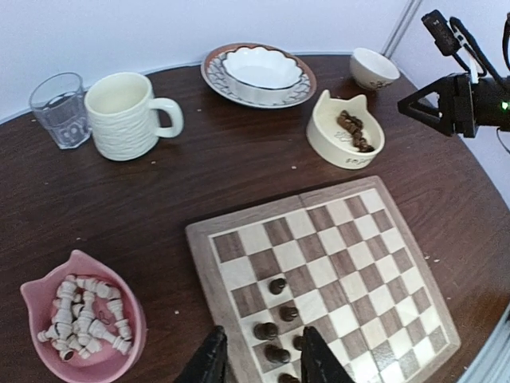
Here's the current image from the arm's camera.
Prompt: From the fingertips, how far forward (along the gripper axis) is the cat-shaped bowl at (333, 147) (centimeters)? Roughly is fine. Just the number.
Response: 32

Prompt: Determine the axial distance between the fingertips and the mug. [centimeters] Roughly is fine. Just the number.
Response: 30

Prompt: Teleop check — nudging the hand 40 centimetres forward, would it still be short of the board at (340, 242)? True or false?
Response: false

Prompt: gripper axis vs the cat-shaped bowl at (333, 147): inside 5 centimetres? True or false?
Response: false

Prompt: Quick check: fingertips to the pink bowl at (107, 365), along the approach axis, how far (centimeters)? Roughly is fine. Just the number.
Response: 5

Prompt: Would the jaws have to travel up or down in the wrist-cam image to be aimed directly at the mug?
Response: up

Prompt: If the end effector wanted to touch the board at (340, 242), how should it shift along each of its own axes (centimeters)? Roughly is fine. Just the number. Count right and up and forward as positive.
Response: [9, -9, 20]

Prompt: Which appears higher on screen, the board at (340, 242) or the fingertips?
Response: the board at (340, 242)

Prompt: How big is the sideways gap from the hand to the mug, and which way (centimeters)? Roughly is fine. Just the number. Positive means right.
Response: -21

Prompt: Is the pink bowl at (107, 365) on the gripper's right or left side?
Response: left

